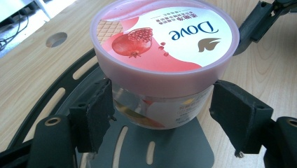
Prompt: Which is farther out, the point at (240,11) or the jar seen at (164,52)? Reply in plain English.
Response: Between the point at (240,11) and the jar seen at (164,52), the object deeper in the scene is the point at (240,11).

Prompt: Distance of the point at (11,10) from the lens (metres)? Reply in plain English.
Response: The point at (11,10) appears at a camera distance of 1.713 m.

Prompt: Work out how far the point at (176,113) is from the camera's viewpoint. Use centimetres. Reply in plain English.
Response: Looking through the camera, the point at (176,113) is about 9.6 cm away.

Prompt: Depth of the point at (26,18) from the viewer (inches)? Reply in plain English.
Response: The range from the camera to the point at (26,18) is 71.0 in.

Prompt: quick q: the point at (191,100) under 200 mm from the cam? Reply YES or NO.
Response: YES

